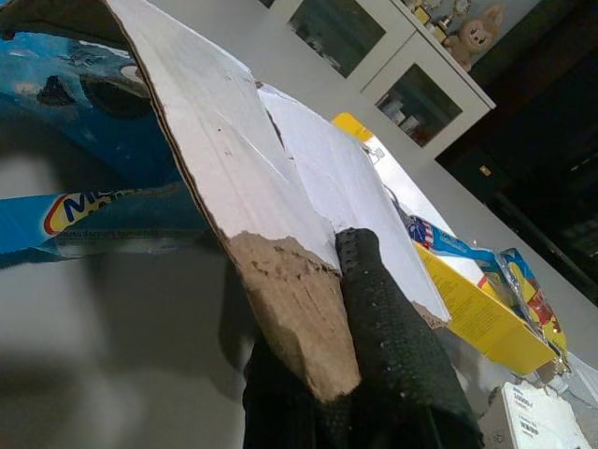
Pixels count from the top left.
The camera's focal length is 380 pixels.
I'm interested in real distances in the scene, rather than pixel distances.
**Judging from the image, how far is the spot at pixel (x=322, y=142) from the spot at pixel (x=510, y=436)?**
17.9 centimetres.

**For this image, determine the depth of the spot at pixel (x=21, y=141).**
13.1 centimetres.

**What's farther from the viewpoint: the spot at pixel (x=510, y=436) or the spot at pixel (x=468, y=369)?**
The spot at pixel (x=468, y=369).

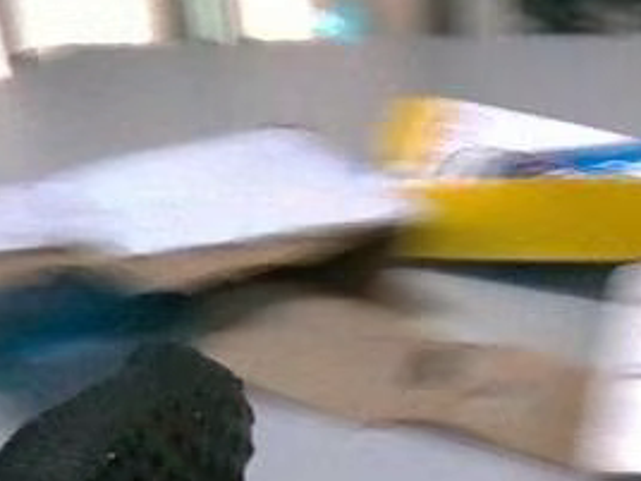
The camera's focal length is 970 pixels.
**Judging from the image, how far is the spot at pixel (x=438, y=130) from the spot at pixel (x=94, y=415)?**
41.2 centimetres.

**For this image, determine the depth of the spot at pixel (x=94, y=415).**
8.3 centimetres.

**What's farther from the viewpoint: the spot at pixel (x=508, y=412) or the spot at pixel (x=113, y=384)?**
The spot at pixel (x=508, y=412).

